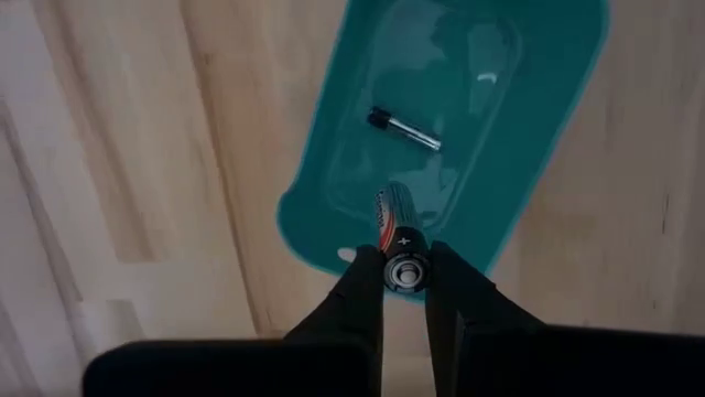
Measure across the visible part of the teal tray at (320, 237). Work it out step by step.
Real size ≈ 10.8 cm
Edge pixels: (323, 87), (545, 163)
Size in pixels = √((545 − 323)² + (163 − 87)²) = 235 px
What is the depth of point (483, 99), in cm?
19.5
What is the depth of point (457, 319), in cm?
6.3
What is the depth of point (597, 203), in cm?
20.8
